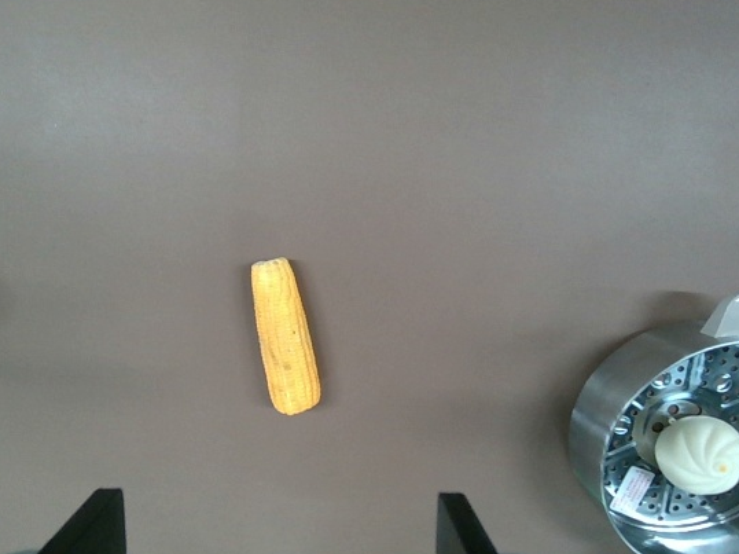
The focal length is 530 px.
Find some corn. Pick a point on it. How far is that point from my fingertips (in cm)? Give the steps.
Where the fingertips would meet: pixel (285, 505), depth ~ 16.4 cm
Corn: pixel (282, 326), depth ~ 50.2 cm
Ahead = object depth - fingertip depth = 50.2 - 16.4 = 33.8 cm
Right of the fingertips ~ -2.5 cm
Down from the fingertips ~ -4.6 cm
Distance = sqrt(ahead**2 + right**2 + down**2) = sqrt(33.8**2 + (-2.5)**2 + (-4.6)**2) = 34.2 cm
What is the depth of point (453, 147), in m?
0.50
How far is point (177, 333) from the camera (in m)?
0.56
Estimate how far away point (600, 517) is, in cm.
57.8
